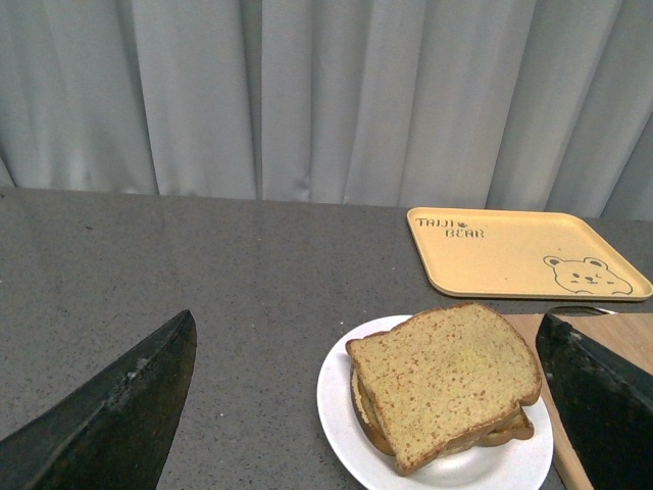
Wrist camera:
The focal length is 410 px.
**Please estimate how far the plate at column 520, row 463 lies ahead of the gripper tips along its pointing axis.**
4.4 inches

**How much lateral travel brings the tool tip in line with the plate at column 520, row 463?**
5.6 inches to the right

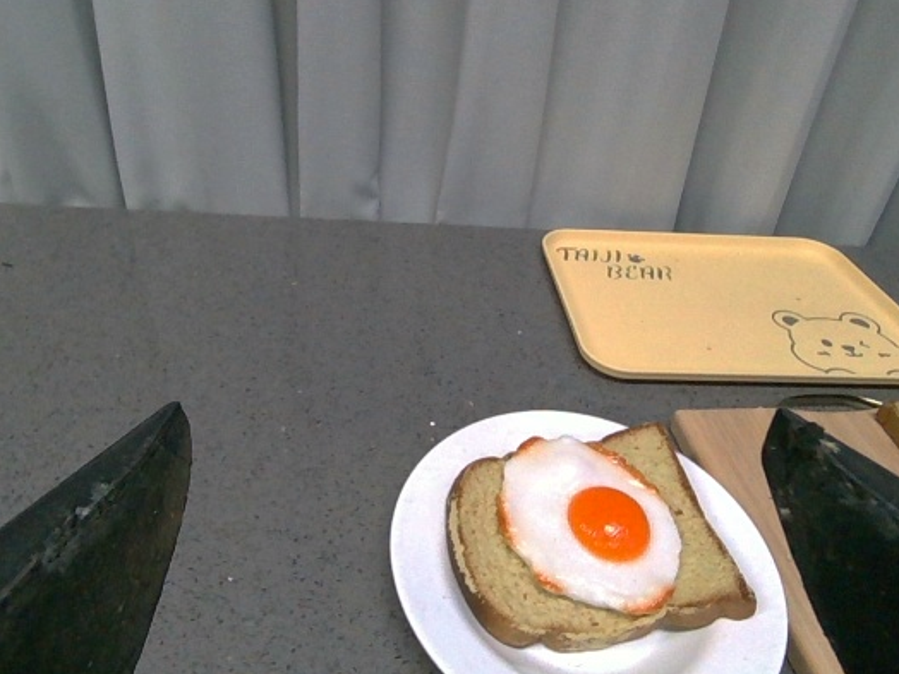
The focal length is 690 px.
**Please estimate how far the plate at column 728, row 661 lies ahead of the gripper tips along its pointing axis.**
4.5 inches

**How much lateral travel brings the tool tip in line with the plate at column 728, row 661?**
5.6 inches to the right

